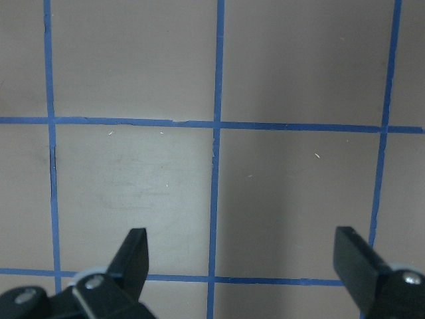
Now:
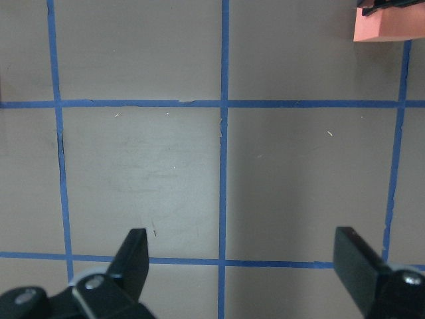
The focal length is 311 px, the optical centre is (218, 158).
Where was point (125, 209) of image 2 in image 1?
[116, 225]
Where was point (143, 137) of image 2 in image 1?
[137, 155]
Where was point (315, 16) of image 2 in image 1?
[304, 45]
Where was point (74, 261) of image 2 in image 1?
[62, 278]
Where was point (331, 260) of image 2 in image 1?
[317, 277]
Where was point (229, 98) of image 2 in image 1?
[222, 119]
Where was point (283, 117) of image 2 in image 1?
[274, 139]
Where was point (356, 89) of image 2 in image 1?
[343, 114]
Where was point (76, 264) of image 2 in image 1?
[64, 281]
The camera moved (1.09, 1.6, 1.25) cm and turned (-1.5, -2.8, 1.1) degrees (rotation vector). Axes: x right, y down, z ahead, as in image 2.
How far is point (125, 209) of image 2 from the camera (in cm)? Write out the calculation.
In image 1: (116, 225)
Lens distortion: small
With the camera's turn undone = (116, 225) rotated by (1.5, 2.8, -1.1) degrees = (134, 217)
Parallax in x = 134 − 125 = 9 px, too small to triangulate
Depth ≈ 47.1 cm
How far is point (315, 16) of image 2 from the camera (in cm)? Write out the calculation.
In image 1: (304, 45)
Lens distortion: small
With the camera's turn undone = (304, 45) rotated by (1.5, 2.8, -1.1) degrees = (319, 32)
Parallax in y = 32 − 16 = 16 px
Pixels from centre = 32 − 158 = -126 px
Depth = (focal length × move down − pixels from centre × move ahead) ÷ parallax = (311 × 1.6 − (-126) × 1.25) ÷ 16 = (497.6 − (-157.5)) ÷ 16 = 655.1 ÷ 16 = 40.9 cm
